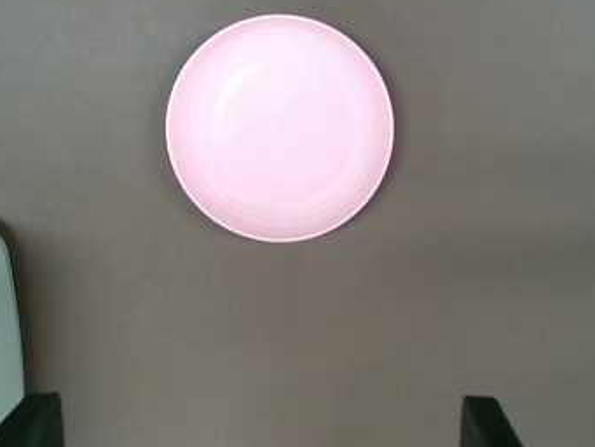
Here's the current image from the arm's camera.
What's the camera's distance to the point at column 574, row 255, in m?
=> Depth: 0.626m.
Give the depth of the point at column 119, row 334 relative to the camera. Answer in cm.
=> Roughly 65.9cm.
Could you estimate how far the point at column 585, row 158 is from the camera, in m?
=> 0.607m.
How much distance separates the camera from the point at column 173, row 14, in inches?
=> It's 23.5in away.
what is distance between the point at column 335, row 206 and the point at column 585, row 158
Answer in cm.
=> They're about 23.1cm apart.
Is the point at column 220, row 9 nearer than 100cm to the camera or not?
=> Yes
